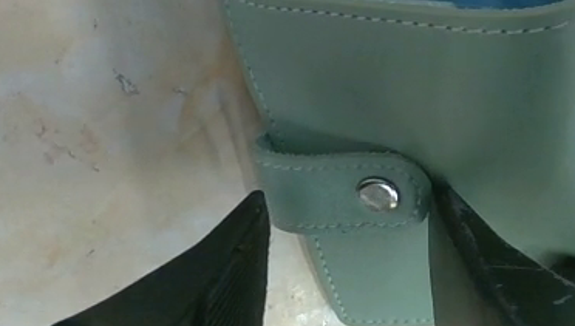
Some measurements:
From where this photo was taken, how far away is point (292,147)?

14.8 centimeters

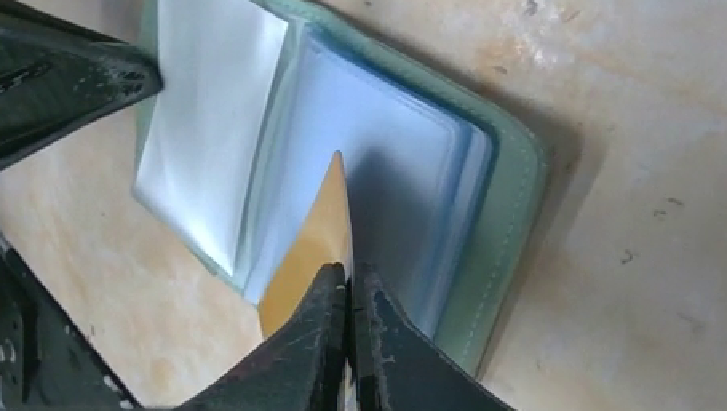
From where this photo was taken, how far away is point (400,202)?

16.9 centimeters

